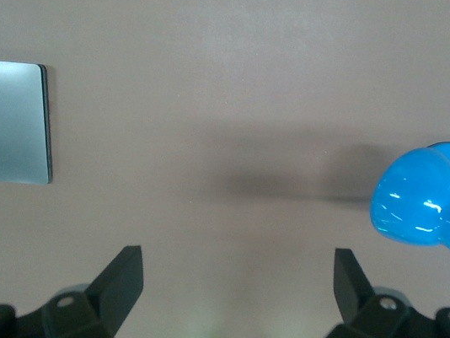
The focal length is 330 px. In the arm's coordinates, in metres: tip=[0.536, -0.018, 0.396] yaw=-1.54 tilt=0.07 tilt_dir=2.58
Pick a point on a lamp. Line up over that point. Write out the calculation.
Lamp: pixel (428, 194)
Going straight down, the gripper lands at: (264, 130)
Gap right in the picture: about 0.171 m
Gap up in the picture: about -0.028 m
Picture right, in the arm's axes = (cos(yaw), sin(yaw)) = (cos(-1.54), sin(-1.54)) = (0.031, -1.000)
Picture up, in the arm's axes = (-sin(yaw), cos(yaw)) = (1.000, 0.031)
Move = gap right * picture right + gap up * picture up = 0.171 * (0.031, -1.000) + (-0.028) * (1.000, 0.031) = (-0.023, -0.172) m
New position = tip + move = (0.536, -0.018) + (-0.023, -0.172) = (0.513, -0.190) m
Length of the move = sqrt((-0.023)^2 + (-0.172)^2) = 0.174 m
Already lined up (within 0.02 m)? 0.174 >= 0.02, so no
